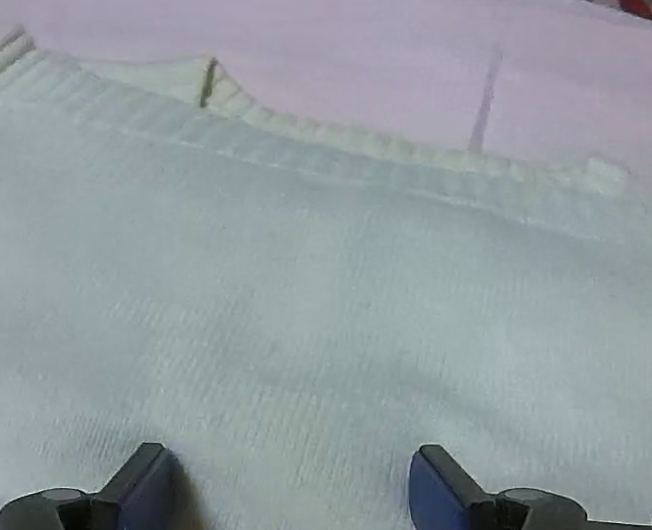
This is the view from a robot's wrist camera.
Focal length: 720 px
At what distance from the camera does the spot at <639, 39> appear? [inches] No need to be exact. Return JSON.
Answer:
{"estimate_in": 13}
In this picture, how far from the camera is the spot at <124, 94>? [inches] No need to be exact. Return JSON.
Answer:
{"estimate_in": 10}
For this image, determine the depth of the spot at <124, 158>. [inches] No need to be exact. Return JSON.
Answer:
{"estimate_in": 9}
